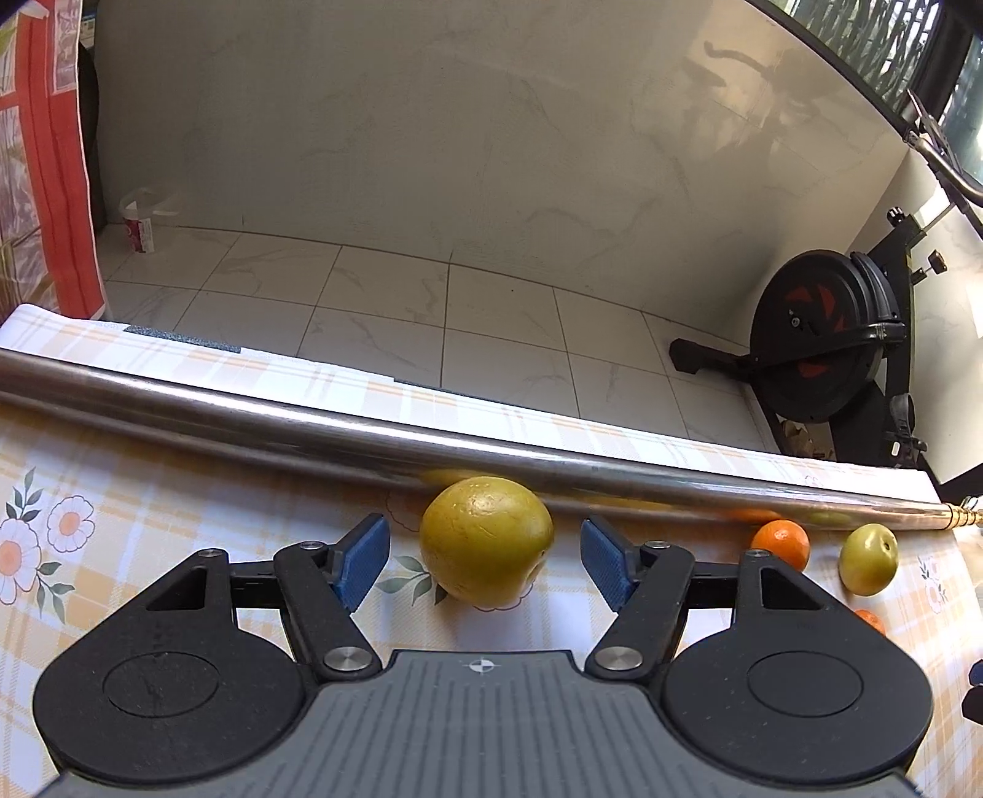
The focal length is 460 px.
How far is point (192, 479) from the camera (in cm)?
16.7
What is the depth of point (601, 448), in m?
0.251
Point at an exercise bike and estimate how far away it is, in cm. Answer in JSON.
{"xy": [834, 314], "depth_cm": 87.5}
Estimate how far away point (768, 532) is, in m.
0.205
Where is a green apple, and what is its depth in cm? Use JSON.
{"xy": [868, 555], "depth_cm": 20.5}
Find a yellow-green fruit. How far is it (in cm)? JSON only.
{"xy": [486, 533], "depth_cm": 14.6}
